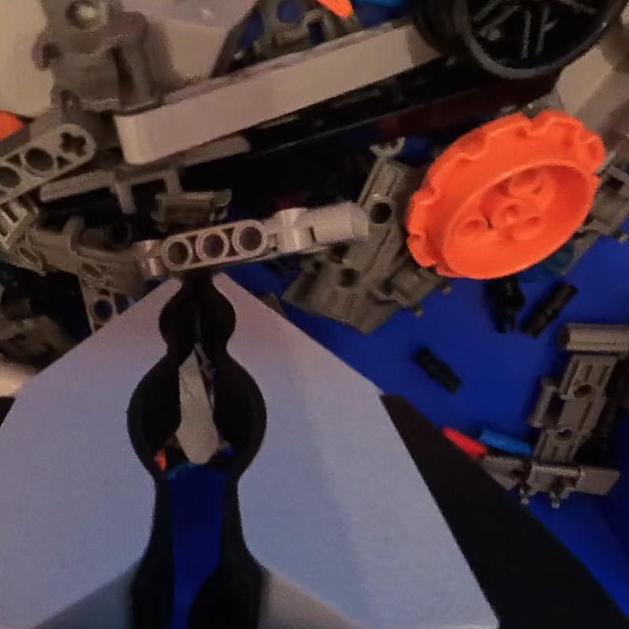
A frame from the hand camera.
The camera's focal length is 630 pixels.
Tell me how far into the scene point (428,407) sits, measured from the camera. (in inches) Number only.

7.6

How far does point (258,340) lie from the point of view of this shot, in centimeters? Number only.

10.8

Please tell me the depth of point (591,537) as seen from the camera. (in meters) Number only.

0.199

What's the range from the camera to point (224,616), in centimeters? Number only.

15.8

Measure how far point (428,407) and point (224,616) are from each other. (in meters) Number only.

0.083

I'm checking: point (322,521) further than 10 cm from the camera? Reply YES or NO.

NO.

